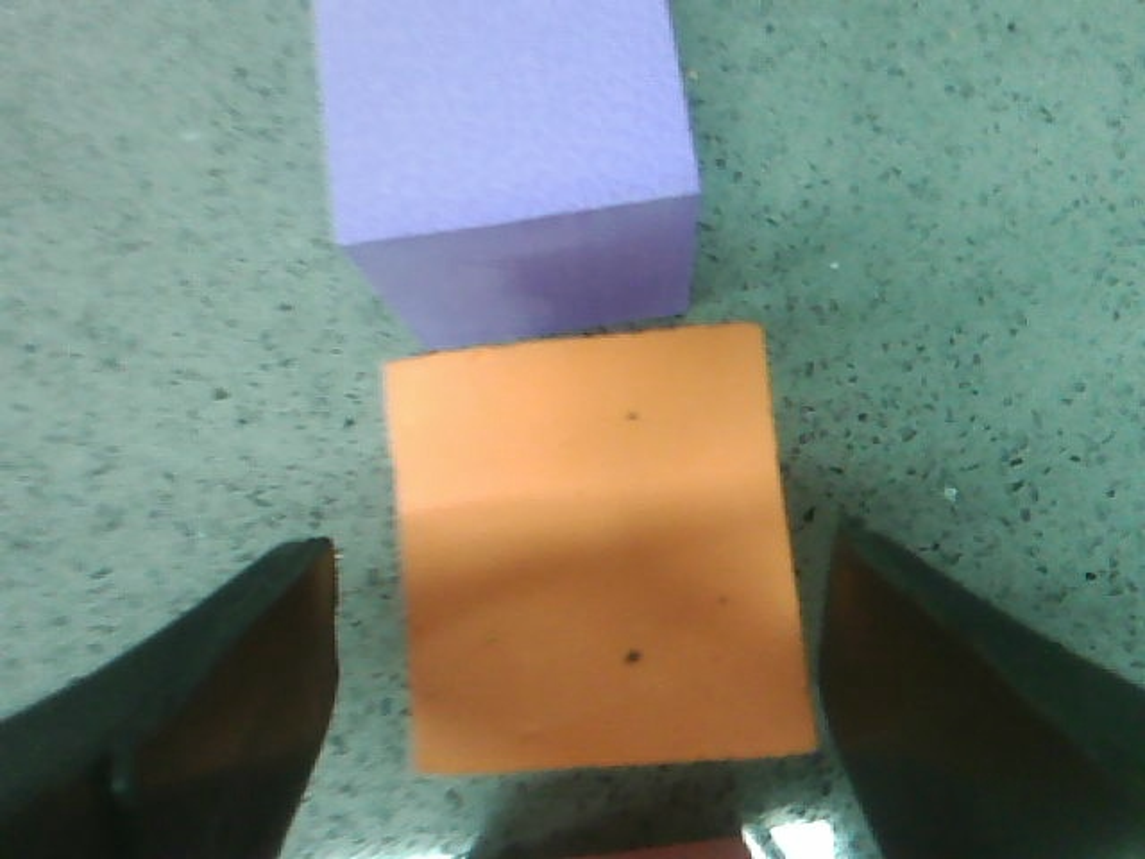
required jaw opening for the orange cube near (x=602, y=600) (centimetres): 6
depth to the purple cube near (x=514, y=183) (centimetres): 14
